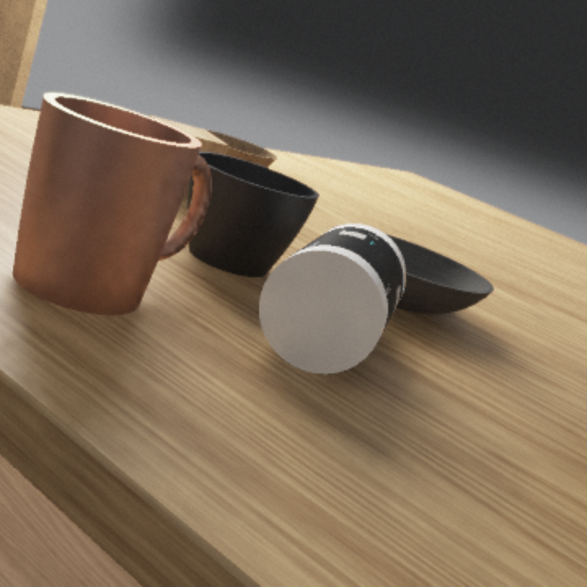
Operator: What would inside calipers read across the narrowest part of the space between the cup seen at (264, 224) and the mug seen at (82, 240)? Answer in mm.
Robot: approx. 48 mm
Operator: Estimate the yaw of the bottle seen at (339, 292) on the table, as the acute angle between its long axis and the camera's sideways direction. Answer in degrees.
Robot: approx. 76°
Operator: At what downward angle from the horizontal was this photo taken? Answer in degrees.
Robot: approx. 16°
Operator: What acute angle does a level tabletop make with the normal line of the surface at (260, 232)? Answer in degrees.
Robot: approx. 15°
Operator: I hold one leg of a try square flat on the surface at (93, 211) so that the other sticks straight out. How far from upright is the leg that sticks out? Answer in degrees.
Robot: approx. 86°
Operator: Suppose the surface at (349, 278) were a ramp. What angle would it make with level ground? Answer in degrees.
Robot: approx. 90°
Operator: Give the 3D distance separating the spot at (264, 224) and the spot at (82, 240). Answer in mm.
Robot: approx. 161 mm
